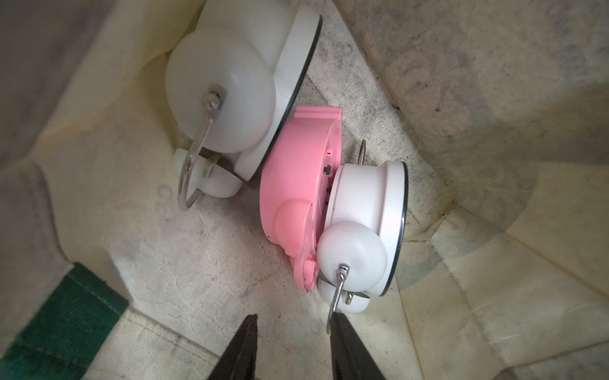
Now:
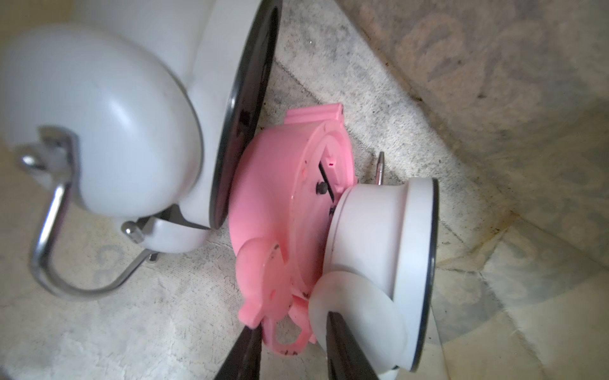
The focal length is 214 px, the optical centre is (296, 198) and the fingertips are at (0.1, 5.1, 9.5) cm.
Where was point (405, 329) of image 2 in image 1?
[386, 257]
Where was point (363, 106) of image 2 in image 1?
[357, 107]
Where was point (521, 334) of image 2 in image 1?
[451, 274]
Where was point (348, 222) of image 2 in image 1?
[346, 188]
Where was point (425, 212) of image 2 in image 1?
[400, 182]
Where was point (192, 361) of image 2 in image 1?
[221, 282]
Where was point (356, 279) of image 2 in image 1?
[356, 225]
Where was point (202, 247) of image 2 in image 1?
[228, 200]
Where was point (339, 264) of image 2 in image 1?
[341, 217]
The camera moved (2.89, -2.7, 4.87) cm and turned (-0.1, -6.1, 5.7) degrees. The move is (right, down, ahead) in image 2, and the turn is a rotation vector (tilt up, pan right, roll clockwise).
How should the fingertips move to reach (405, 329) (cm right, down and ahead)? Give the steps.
Match in image 1: (386, 257)
Lens distortion: small
Without the rotation = (386, 257) rotated by (0.1, 6.1, -5.7) degrees = (420, 249)
Parallax in y = 249 - 329 = -80 px
Pixels from centre = 249 - 198 = 51 px
Depth = (focal length * move down - pixels from centre * move ahead) / parallax = (214 * (-2.7) - 51 * 4.87) / (-80) = (-577.8 - 248.37) / (-80) = -826.17 / (-80) = 10.3 cm
Right of the camera ≈ 5.3 cm
Down from the camera ≈ 5.9 cm
From the fingertips = (right, down, depth) - fingertips = (5.3, 5.9, 10.3) - (0.1, 5.1, 9.5) = (5.2, 0.8, 0.8) cm
Would the fingertips close on that exact spot? no
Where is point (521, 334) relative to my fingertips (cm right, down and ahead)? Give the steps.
Match in image 1: (451, 274)
Lens distortion: small
Without the rotation = (451, 274) rotated by (0.1, 6.1, -5.7) degrees = (496, 262)
Parallax in y = 262 - 334 = -72 px
Pixels from centre = 262 - 198 = 64 px
Depth = (focal length * move down - pixels from centre * move ahead) / parallax = (214 * (-2.7) - 64 * 4.87) / (-72) = (-577.8 - 311.68) / (-72) = -889.48 / (-72) = 12.4 cm
Right of the camera ≈ 13.2 cm
Down from the camera ≈ 7.4 cm
From the fingertips = (right, down, depth) - fingertips = (13.2, 7.4, 12.4) - (0.1, 5.1, 9.5) = (13.1, 2.3, 2.9) cm
Would the fingertips close on that exact spot? no
